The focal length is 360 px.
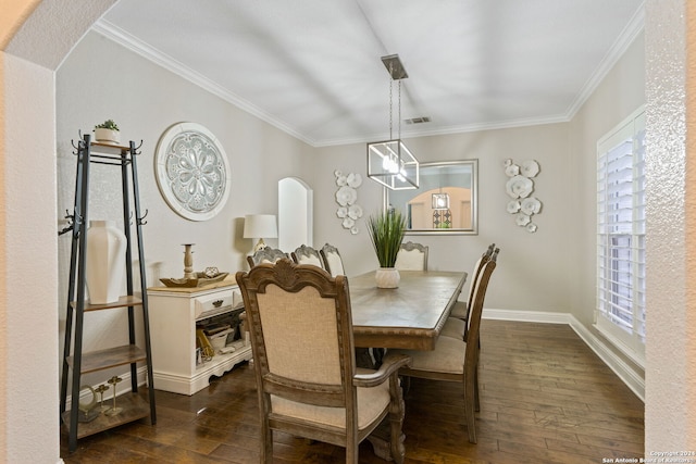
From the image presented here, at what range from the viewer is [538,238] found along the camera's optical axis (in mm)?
4715

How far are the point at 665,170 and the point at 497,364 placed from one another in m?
2.82

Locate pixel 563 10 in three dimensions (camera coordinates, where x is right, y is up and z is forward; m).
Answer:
(1.44, 1.48, 2.42)

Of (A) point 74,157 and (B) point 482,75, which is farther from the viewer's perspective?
(B) point 482,75

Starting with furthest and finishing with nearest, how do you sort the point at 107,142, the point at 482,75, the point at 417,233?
the point at 417,233, the point at 482,75, the point at 107,142

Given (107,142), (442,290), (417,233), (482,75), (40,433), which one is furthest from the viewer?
(417,233)

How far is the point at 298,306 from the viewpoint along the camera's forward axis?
1381 millimetres

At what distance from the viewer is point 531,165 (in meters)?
4.71

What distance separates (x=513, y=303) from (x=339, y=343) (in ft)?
13.5

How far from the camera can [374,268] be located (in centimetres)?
546

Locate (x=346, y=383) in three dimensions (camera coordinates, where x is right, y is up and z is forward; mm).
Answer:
(-6, -579, 1387)

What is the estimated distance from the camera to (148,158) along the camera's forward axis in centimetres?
293

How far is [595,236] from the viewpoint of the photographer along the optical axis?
3.62 meters

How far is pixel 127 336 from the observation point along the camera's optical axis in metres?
2.76

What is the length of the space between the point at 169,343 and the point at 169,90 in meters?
2.11

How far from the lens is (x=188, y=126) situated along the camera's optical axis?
10.8 feet

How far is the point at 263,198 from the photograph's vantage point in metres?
4.46

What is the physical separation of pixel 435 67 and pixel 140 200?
2.73 meters

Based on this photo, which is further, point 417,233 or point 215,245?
point 417,233

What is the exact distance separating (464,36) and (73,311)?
325 centimetres

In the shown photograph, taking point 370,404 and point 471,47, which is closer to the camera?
point 370,404

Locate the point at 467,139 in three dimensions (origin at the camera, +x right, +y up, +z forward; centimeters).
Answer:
(166, 129, 504)

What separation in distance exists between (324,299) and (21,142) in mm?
1277
